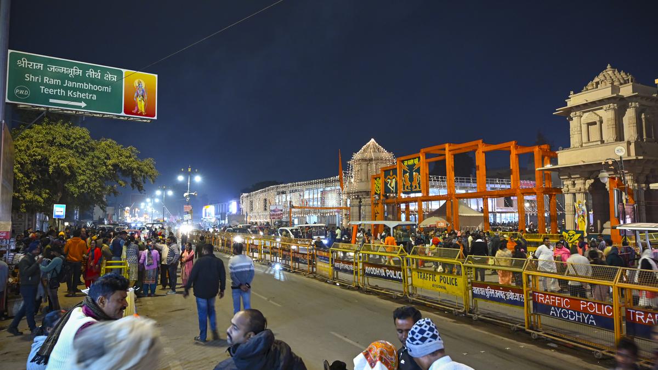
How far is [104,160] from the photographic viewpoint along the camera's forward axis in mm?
25219

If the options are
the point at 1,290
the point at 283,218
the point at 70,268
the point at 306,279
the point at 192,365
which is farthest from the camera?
the point at 283,218

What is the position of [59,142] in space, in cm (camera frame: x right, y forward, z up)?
(-1602, 2362, 254)

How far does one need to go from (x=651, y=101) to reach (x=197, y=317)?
3403 centimetres

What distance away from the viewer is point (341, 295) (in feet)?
42.1

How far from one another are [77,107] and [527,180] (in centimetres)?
6650

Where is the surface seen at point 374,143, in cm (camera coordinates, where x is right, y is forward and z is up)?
(500, 4338, 449)

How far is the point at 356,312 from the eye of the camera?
10469 millimetres

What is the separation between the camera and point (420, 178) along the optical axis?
33.4 metres

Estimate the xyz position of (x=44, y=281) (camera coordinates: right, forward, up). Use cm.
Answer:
(-658, 920, -223)

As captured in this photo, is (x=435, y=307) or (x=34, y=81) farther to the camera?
(x=34, y=81)

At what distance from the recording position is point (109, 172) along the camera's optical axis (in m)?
25.6

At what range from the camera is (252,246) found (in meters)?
24.7

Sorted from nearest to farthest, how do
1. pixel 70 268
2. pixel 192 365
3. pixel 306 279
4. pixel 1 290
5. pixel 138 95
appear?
pixel 192 365 → pixel 1 290 → pixel 70 268 → pixel 306 279 → pixel 138 95

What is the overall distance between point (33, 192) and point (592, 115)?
123 ft

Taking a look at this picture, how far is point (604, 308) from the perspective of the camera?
6.93 meters

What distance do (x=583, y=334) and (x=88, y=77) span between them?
20636 mm

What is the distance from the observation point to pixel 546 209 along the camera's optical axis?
168ft

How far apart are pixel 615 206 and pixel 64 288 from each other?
27.6 metres

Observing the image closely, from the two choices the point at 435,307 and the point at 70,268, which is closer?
the point at 435,307

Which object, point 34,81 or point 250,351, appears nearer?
point 250,351

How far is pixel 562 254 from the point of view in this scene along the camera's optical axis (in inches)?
514

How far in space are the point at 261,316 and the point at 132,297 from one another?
3925mm
